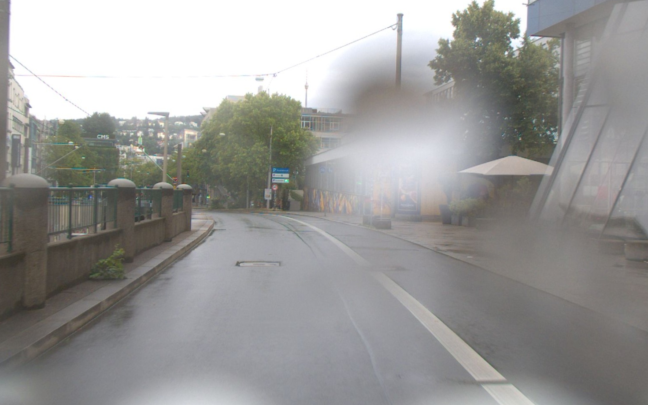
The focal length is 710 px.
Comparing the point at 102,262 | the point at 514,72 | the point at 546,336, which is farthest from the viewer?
the point at 514,72

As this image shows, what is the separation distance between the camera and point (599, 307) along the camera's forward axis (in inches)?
347

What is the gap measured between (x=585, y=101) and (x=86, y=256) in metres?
18.5

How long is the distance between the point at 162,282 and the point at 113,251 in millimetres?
1000

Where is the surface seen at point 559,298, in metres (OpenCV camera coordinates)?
(3.20, 1.24, 9.72)

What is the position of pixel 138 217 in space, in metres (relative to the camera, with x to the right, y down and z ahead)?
(-3.70, 0.28, 14.19)

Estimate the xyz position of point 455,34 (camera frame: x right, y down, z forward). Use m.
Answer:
(7.79, -9.46, 41.84)

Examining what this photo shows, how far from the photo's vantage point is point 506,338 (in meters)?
7.24

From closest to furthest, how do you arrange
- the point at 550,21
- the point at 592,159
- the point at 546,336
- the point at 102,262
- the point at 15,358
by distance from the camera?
the point at 15,358 < the point at 546,336 < the point at 102,262 < the point at 592,159 < the point at 550,21

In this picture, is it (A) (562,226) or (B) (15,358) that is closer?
(B) (15,358)

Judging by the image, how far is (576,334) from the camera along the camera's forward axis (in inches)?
290

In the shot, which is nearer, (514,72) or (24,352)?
(24,352)

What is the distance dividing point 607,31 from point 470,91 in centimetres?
1389

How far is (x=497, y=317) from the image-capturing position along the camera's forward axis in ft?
27.0

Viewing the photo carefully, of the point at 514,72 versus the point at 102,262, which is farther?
the point at 514,72

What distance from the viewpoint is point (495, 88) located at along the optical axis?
37814mm

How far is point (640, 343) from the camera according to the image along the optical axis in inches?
272

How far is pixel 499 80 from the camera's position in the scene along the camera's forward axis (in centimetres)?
3791

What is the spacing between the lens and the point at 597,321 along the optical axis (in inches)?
316

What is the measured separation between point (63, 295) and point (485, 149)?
32071 millimetres

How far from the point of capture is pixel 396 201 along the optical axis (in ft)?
135

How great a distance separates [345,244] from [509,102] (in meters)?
23.8

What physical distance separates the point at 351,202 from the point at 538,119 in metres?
16.7
